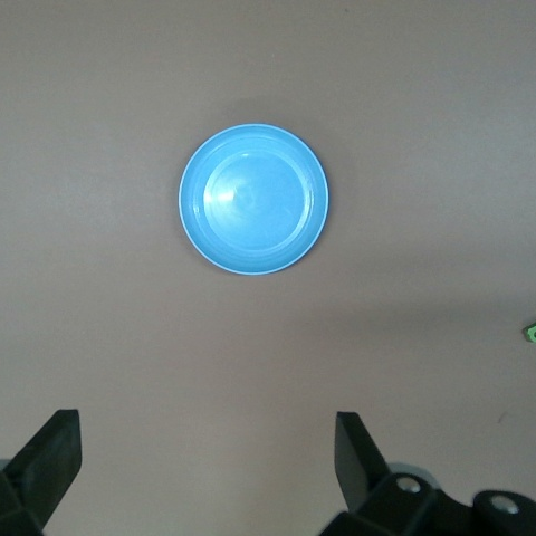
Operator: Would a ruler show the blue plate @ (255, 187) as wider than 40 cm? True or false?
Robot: false
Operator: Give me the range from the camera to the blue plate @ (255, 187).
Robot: 59.1 cm from the camera.
